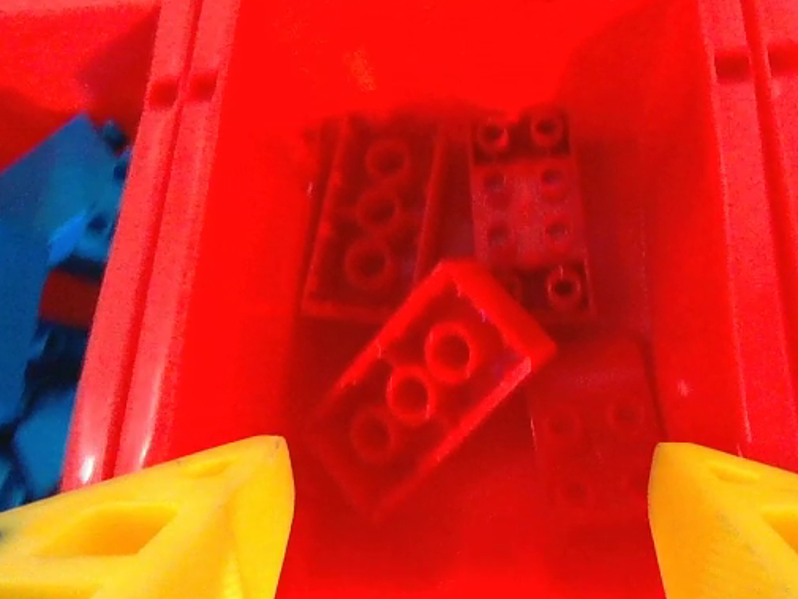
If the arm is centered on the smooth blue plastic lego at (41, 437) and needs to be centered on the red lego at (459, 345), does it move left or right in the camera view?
right
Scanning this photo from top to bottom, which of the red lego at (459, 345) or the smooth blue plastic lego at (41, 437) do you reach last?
the smooth blue plastic lego
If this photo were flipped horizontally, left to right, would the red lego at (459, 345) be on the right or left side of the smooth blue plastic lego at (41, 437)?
left
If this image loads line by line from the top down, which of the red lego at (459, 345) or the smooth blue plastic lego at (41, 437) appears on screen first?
the red lego
